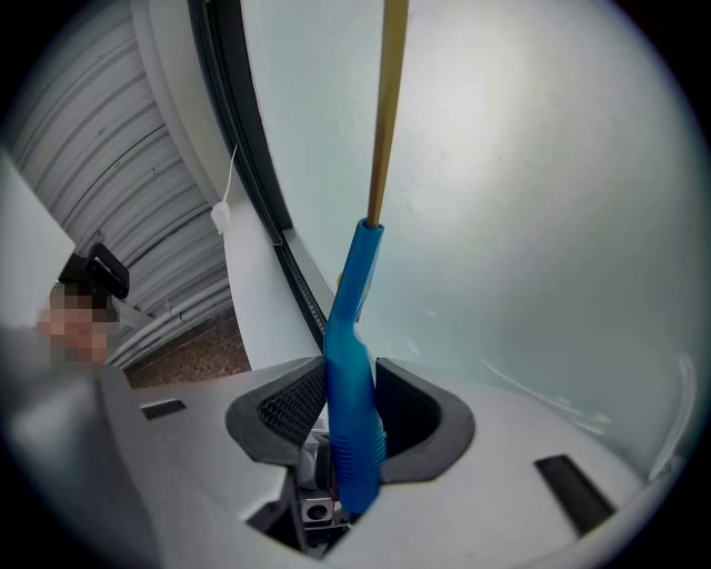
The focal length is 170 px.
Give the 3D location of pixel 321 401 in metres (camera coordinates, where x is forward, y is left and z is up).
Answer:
(0.095, 0.021, -0.080)

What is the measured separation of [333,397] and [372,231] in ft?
0.344

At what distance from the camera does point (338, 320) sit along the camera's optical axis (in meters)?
0.105

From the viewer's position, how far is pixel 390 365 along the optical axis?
0.297 feet

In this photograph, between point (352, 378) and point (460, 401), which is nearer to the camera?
point (460, 401)

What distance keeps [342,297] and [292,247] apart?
551 mm

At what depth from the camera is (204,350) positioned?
130.2 centimetres

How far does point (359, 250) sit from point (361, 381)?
0.081 m

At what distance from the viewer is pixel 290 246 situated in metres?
0.592

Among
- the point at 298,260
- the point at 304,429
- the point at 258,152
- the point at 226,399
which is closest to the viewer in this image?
the point at 226,399

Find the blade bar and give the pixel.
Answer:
[388, 111]

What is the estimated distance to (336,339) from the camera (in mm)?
103

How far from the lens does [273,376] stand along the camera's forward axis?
0.069 meters

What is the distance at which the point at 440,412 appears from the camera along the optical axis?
0.050 metres

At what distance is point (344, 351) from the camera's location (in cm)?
10.0

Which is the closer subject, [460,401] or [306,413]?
[460,401]

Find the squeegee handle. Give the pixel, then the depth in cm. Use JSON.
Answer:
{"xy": [350, 377], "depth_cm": 9.5}

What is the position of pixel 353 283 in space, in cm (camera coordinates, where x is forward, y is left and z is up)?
(10.0, 0.0, -0.3)

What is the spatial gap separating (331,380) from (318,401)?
0.053ft
